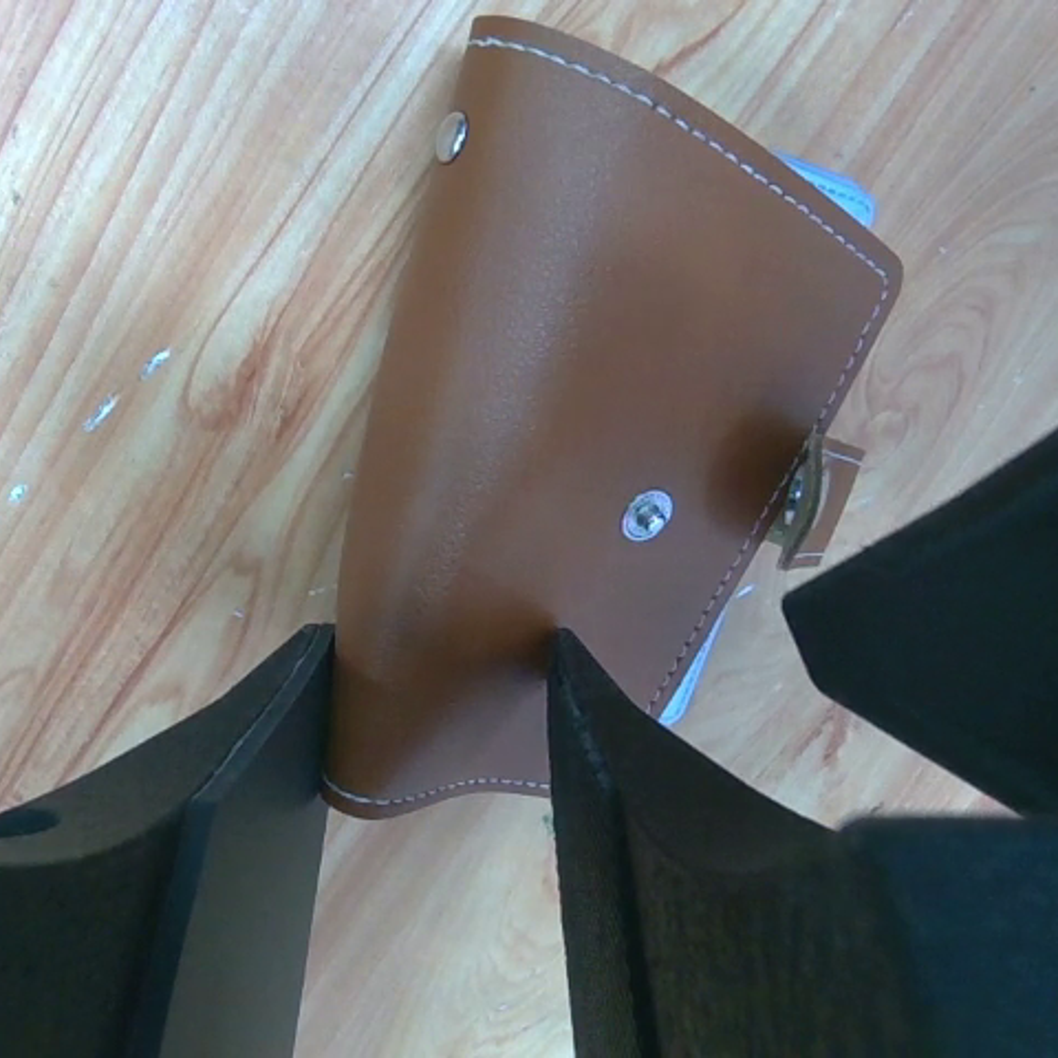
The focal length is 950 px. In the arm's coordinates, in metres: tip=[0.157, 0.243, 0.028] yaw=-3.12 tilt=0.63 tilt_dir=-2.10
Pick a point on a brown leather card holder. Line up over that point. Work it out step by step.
Brown leather card holder: pixel (649, 292)
Spot straight below the gripper: (436, 648)
Gap right in the image ≈ 0.028 m
Gap up in the image ≈ 0.055 m
Image right, in the arm's axes = (cos(yaw), sin(yaw)) = (cos(-3.12), sin(-3.12)) = (-1.000, -0.022)
Image up, in the arm's axes = (-sin(yaw), cos(yaw)) = (0.022, -1.000)
Move = gap right × image right + gap up × image up = 0.028 × (-1.000, -0.022) + 0.055 × (0.022, -1.000) = (-0.027, -0.056) m
Goal = tip + move = (0.157, 0.243) + (-0.027, -0.056) = (0.130, 0.187) m
Distance to move = √((-0.027)² + (-0.056)²) = 0.062 m
Lined up before moving (within 0.02 m)? 0.062 ≥ 0.02, so no
